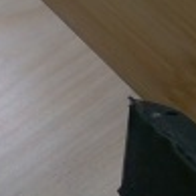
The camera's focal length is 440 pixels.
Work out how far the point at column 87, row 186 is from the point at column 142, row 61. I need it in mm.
49 mm
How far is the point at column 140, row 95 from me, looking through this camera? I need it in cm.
17.3 cm
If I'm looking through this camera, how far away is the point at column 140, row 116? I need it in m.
0.098 m
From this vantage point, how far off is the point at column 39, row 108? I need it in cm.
16.0 cm
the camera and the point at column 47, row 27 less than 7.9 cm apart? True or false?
false
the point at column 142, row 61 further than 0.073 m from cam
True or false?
true
